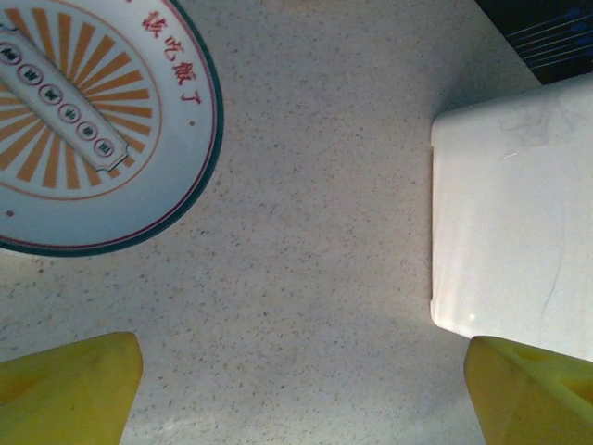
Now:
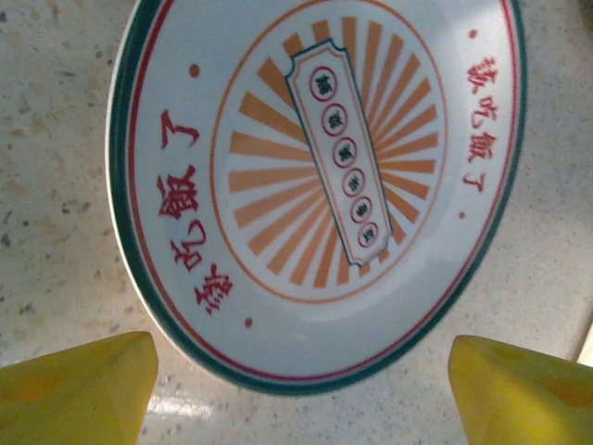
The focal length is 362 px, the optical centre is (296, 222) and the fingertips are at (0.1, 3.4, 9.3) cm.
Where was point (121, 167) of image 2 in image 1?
out of view
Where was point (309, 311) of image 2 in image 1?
[72, 205]
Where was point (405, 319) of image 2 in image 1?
[166, 203]
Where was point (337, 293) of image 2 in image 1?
[94, 191]
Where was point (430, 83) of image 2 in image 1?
[112, 39]
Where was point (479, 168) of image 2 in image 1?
[190, 87]
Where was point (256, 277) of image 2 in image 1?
[9, 185]
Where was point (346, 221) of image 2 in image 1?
[76, 140]
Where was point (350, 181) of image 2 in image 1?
[66, 113]
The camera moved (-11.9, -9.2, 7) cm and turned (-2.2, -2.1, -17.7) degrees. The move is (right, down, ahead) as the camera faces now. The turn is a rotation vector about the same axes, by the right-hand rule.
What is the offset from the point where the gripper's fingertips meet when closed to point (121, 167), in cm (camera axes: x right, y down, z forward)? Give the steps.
Same point in image 1: out of view, so can't triangulate
Depth ≈ 8.3 cm
Right of the camera = (x − centre x) × depth / focal length = (121 − 296) × 8.3 / 362 = -4.0 cm
Down from the camera = (y − centre y) × depth / focal length = (167 − 222) × 8.3 / 362 = -1.3 cm
From the fingertips = (right, down, depth) − fingertips = (-4.0, -1.3, 8.3) − (0.1, 3.4, 9.3) = (-4.1, -4.7, -1.0) cm
If I closed now, would that point be between the fingertips? no
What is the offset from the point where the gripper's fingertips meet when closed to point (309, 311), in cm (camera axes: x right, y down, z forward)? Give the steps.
Same point in image 1: (72, 205)
Lens distortion: small
Corrected for the turn = (72, 205) rotated by (2.2, 2.1, 17.7) degrees = (106, 127)
Parallax in x = 106 − 309 = -203 px
Pixels from centre = 106 − 296 = -190 px
Depth = (focal length × move right − pixels from centre × move ahead) / parallax = (362 × (-11.9) − (-190) × 7) / (-203) = (-4307.8 − (-1330)) / (-203) = -2977.8 / (-203) = 14.7 cm
Right of the camera = (x − centre x) × depth / focal length = (309 − 296) × 14.7 / 362 = 0.5 cm
Down from the camera = (y − centre y) × depth / focal length = (311 − 222) × 14.7 / 362 = 3.6 cm
From the fingertips = (right, down, depth) − fingertips = (0.5, 3.6, 14.7) − (0.1, 3.4, 9.3) = (0.4, 0.2, 5.4) cm
If I closed now, would that point be between the fingertips? no
